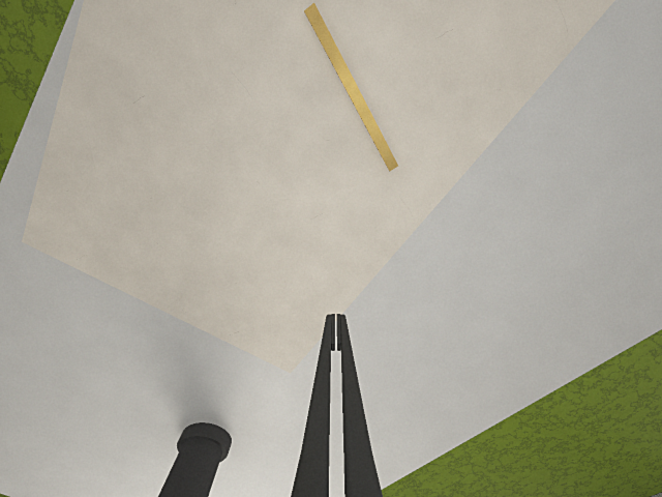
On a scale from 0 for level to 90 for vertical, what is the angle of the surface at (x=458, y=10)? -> About 0°.
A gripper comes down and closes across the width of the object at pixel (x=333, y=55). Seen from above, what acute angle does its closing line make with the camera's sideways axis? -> About 32°.
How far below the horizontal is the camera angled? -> About 66°.
